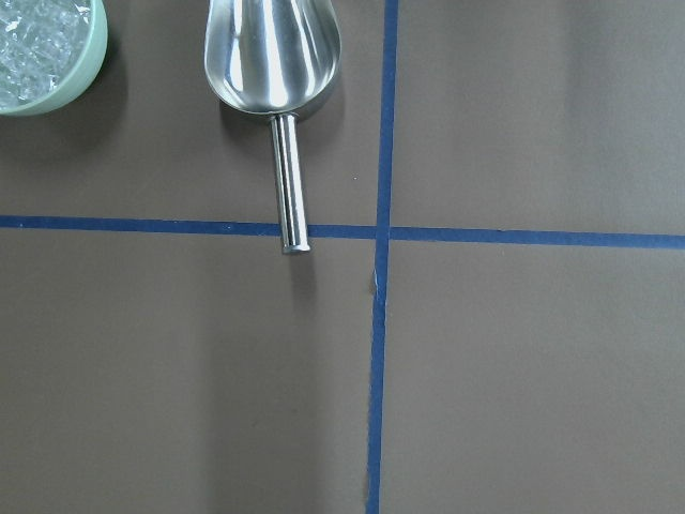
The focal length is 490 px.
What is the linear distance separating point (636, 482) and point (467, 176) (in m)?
0.259

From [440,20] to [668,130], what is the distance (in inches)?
7.41

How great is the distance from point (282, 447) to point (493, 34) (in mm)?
353

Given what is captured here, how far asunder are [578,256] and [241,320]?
0.851ft

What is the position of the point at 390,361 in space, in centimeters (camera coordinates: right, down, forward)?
(3.5, 8.0, 37.6)

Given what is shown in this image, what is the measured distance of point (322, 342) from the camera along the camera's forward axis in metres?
0.379

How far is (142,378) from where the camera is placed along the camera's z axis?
1.268ft

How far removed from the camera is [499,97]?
0.373m

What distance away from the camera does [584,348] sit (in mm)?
367

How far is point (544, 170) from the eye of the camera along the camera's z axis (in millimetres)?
371

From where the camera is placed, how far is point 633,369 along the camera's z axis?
0.365 meters

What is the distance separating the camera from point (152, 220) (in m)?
0.387

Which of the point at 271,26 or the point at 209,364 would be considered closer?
the point at 271,26

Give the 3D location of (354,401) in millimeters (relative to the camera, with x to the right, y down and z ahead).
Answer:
(8, 111, 377)

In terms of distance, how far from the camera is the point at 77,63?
334 mm

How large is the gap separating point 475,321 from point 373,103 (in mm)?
183

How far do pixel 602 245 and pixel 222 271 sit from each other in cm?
28.8

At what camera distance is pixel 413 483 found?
1.225 feet

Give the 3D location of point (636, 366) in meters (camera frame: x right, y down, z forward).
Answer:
(0.216, 0.082, 0.365)
